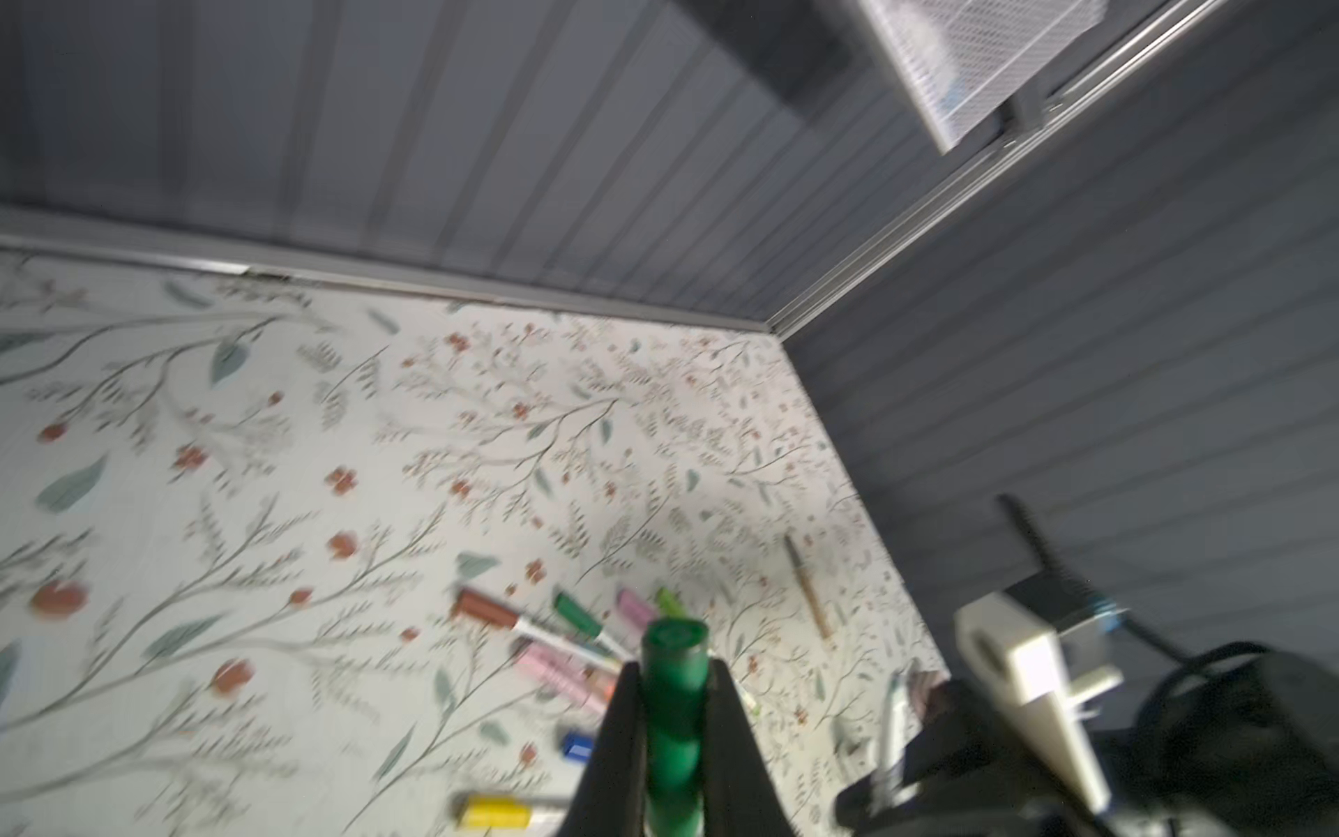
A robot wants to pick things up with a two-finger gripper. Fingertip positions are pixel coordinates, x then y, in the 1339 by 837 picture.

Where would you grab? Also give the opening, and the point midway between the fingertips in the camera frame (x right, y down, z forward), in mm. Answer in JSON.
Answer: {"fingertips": [[514, 688], [573, 582]], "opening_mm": 82, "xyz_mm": [-90, 144, 342]}

